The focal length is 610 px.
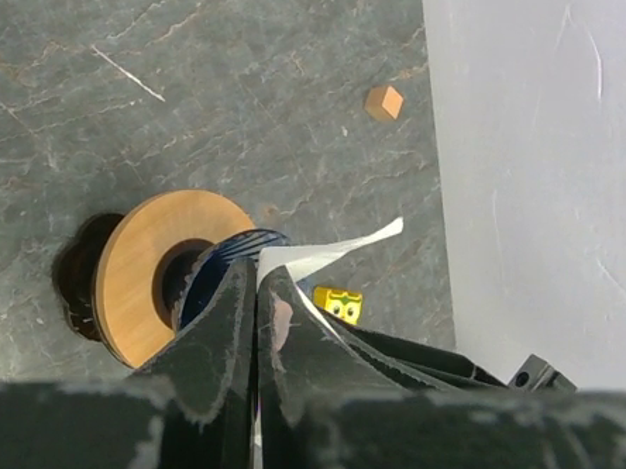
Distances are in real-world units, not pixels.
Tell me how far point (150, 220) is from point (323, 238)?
25.4 centimetres

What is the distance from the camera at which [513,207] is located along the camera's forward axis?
2.295ft

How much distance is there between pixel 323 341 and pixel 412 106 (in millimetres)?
607

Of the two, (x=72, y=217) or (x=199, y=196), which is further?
(x=72, y=217)

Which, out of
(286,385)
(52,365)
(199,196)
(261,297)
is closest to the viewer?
(286,385)

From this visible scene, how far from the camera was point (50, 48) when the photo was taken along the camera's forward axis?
15.71 inches

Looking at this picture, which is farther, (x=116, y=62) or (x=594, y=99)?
(x=594, y=99)

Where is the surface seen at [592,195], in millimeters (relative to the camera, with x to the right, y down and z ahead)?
(281, -41, 637)

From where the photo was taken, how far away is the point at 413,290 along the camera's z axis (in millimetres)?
686

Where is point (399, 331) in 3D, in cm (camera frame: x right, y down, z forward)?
(9.1, 10.3, 67.1)

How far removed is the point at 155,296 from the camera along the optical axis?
1.181 ft

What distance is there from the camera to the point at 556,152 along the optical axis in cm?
65.3

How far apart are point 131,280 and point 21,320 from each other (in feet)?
0.35

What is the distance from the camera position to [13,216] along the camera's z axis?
389 mm

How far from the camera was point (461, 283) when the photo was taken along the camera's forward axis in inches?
29.07

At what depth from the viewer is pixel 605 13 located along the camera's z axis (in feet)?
1.93

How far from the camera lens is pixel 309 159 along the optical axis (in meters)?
0.57

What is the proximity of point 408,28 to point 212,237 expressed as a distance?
1.289ft

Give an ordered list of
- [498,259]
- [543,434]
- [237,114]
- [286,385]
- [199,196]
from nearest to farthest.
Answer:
[543,434] < [286,385] < [199,196] < [237,114] < [498,259]

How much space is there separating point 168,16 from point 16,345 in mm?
267

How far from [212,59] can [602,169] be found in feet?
1.31

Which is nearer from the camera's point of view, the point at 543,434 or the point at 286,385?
the point at 543,434

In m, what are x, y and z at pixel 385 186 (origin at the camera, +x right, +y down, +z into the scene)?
(0.075, -0.051, 0.646)
